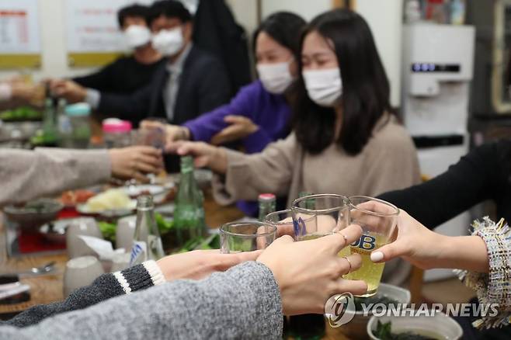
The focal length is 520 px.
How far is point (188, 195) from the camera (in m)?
1.565
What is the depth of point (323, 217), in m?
0.727
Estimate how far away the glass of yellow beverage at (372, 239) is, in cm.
74.9
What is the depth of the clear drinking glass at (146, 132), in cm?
207.2
